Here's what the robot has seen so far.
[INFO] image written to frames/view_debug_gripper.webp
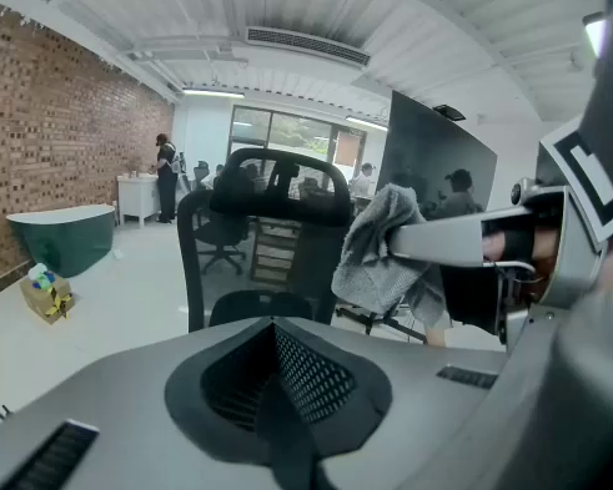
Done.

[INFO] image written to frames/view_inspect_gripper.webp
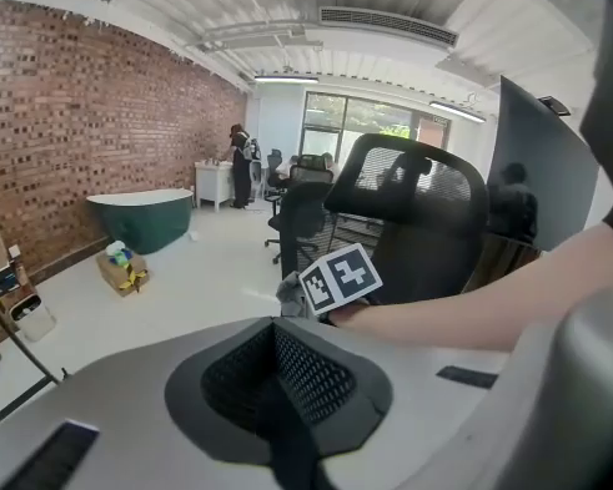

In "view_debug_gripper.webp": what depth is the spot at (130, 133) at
184 centimetres from the camera.
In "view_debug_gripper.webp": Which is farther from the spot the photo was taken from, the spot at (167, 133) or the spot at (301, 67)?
The spot at (167, 133) is deeper.
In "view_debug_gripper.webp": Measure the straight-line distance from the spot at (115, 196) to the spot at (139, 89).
Best guess: 182 centimetres.
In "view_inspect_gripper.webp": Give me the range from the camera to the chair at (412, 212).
About 36 centimetres.
